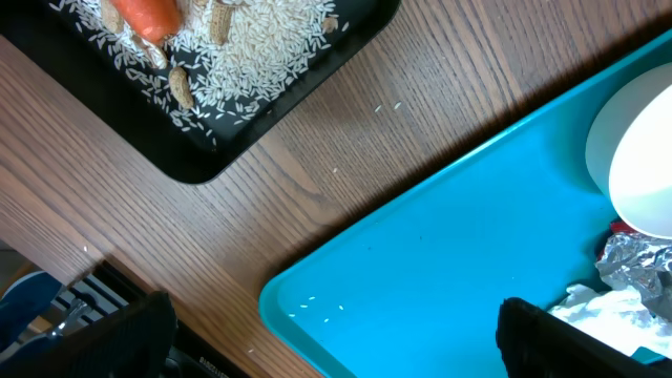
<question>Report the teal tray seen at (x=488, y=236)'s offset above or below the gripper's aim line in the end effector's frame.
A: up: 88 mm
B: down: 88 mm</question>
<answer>B</answer>
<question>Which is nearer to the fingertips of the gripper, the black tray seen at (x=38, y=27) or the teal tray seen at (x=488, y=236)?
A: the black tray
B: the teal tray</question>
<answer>B</answer>
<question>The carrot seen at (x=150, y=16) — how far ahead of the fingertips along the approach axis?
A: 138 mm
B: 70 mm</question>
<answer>A</answer>
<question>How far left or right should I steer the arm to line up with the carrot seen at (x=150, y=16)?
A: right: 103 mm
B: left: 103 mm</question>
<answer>B</answer>
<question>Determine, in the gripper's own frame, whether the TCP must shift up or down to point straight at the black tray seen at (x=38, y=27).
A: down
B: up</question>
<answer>B</answer>
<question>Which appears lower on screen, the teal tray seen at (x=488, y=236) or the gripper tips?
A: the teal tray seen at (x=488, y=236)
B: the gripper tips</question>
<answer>B</answer>
